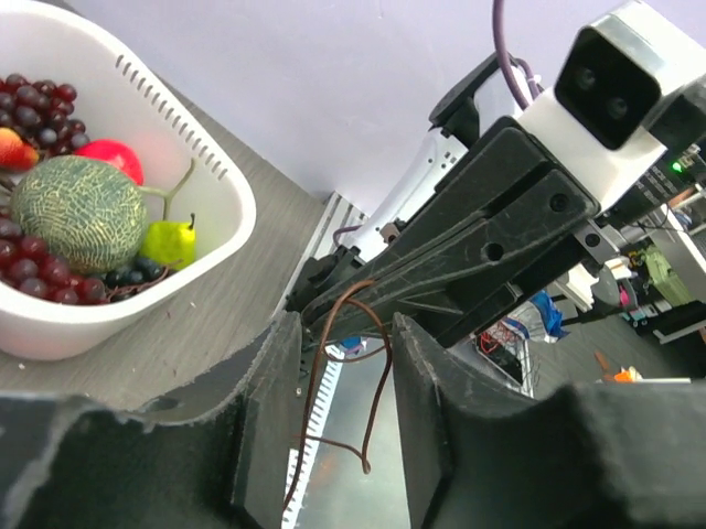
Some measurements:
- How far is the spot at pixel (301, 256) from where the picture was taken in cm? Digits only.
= 72
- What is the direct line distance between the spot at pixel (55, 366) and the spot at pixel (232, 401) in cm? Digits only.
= 44
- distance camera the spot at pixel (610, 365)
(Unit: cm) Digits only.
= 360
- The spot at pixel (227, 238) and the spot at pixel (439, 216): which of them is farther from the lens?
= spot at pixel (227, 238)
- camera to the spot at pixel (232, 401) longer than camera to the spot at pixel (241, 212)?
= no
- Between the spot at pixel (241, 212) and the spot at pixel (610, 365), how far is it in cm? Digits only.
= 396
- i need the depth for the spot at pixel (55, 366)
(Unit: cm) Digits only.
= 41
